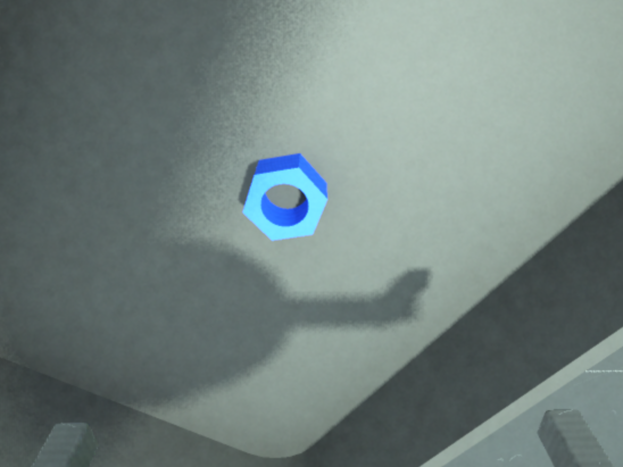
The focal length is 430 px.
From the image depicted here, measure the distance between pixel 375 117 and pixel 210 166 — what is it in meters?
0.060

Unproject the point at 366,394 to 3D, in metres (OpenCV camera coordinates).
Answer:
(0.028, 0.083, 0.218)

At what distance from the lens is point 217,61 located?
137 mm

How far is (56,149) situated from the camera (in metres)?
0.152

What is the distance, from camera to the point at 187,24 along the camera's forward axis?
131 millimetres

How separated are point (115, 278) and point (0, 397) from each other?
81 millimetres

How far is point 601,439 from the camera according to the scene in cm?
24.1

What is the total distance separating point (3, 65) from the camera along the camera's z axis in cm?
13.8

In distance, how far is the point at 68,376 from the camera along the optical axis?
0.697 ft

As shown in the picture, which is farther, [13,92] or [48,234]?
[48,234]

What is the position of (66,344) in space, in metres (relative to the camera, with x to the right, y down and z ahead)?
(-0.115, 0.052, 0.201)

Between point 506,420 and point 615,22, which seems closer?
point 615,22

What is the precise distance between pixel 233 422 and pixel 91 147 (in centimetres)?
15.8

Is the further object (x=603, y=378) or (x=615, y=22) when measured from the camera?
(x=603, y=378)

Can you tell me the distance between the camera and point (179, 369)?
0.209 metres

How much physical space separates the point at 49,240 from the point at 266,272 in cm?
8.7

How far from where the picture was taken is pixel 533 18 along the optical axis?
13.0 cm
